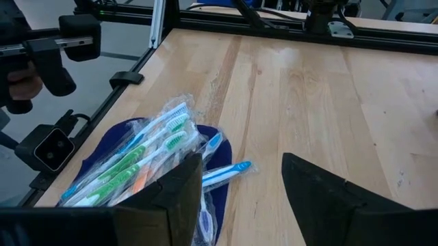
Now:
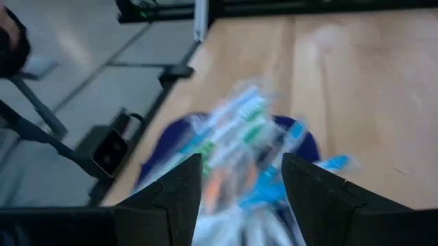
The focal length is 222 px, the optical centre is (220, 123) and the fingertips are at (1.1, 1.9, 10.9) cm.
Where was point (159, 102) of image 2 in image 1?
[108, 105]
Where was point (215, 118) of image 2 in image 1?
[150, 126]
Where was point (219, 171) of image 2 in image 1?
[147, 170]
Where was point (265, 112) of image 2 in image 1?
[188, 124]
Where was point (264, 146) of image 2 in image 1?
[188, 151]
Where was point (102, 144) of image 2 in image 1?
[46, 142]
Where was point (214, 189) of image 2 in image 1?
[140, 184]
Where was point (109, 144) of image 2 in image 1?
[53, 142]
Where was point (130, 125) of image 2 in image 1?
[76, 125]
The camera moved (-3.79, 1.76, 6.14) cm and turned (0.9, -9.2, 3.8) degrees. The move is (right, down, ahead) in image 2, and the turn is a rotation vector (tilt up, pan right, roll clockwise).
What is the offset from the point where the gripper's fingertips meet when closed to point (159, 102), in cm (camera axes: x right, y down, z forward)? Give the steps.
Same point in image 1: (108, 105)
Lens distortion: small
Without the rotation = (108, 105) rotated by (-0.9, 9.2, -3.8) degrees = (149, 115)
Disparity in y = 115 - 102 = 13 px
Pixels from centre = 115 - 123 = -8 px
Depth = (focal length * move down - pixels from centre * move ahead) / disparity = (222 * 1.76 - (-8) * 6.14) / 13 = (390.72 - (-49.12)) / 13 = 439.84 / 13 = 33.8 cm
Right of the camera = (x - centre x) * depth / focal length = (159 - 220) * 33.8 / 222 = -9.3 cm
Down from the camera = (y - centre y) * depth / focal length = (102 - 123) * 33.8 / 222 = -3.2 cm
Offset = (right, down, depth) - fingertips = (-9.3, -3.2, 33.8) - (1.1, 1.9, 10.9) = (-10.4, -5.1, 22.9) cm
Between the fingers? no
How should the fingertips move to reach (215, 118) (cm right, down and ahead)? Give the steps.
Same point in image 1: (150, 126)
Lens distortion: small
Without the rotation = (150, 126) rotated by (-0.9, 9.2, -3.8) degrees = (188, 133)
Disparity in x = 188 - 215 = -27 px
Pixels from centre = 188 - 220 = -32 px
Depth = (focal length * move right - pixels from centre * move ahead) / disparity = (222 * (-3.79) - (-32) * 6.14) / (-27) = (-841.38 - (-196.48)) / (-27) = -644.9 / (-27) = 23.9 cm
Right of the camera ~ -0.4 cm
Down from the camera ~ -0.6 cm
Offset = (right, down, depth) - fingertips = (-0.4, -0.6, 23.9) - (1.1, 1.9, 10.9) = (-1.5, -2.5, 13.0) cm
Between the fingers? no
